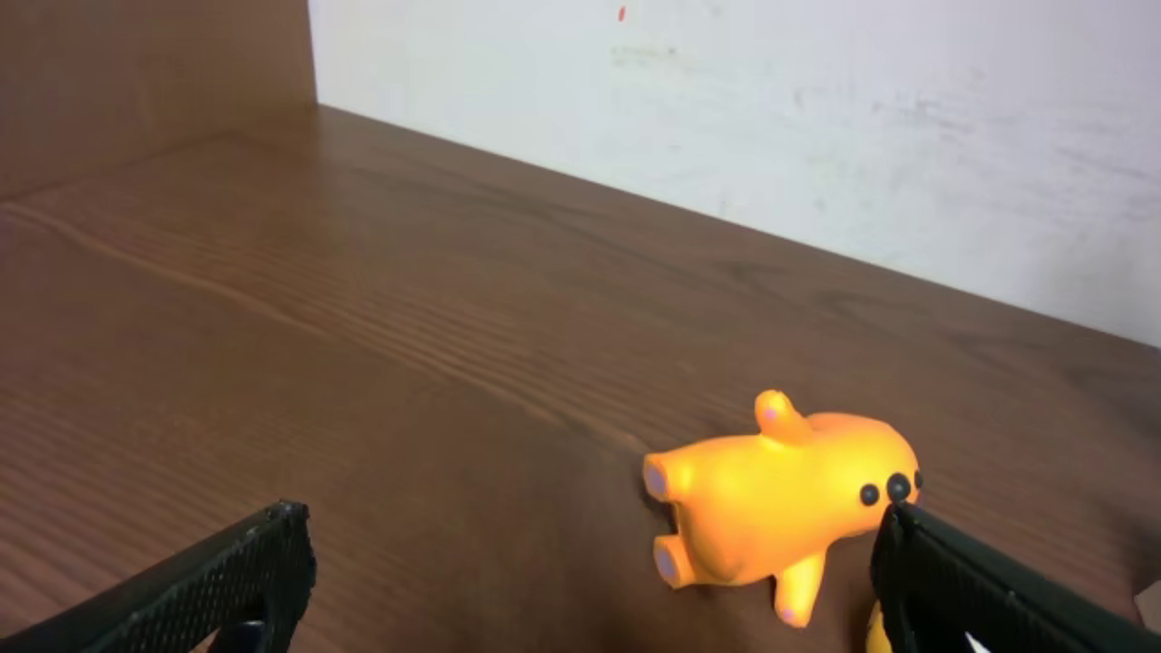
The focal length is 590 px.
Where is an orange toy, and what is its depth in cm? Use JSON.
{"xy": [780, 490], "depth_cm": 24.5}
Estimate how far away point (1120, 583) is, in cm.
31.4
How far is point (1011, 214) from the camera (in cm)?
52.1
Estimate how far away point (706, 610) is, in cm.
26.3
